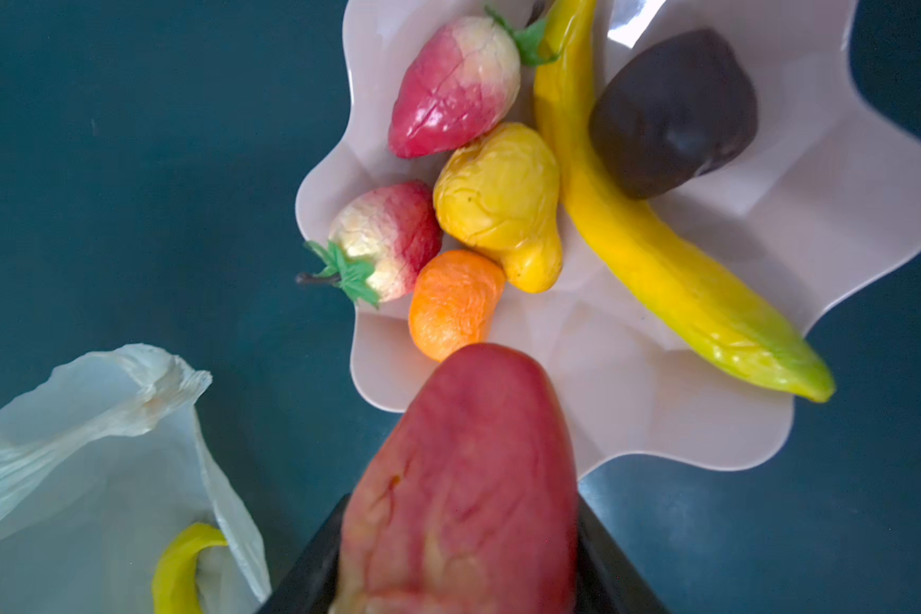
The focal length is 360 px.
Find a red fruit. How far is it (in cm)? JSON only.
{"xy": [461, 497], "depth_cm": 6.8}
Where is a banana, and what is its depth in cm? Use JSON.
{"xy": [649, 248], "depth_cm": 15.9}
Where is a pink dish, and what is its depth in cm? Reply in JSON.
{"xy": [649, 396], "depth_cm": 18.0}
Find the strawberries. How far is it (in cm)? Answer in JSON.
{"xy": [455, 88], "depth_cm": 15.4}
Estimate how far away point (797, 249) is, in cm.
14.8
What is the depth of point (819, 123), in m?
0.139
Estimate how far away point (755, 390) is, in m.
0.148
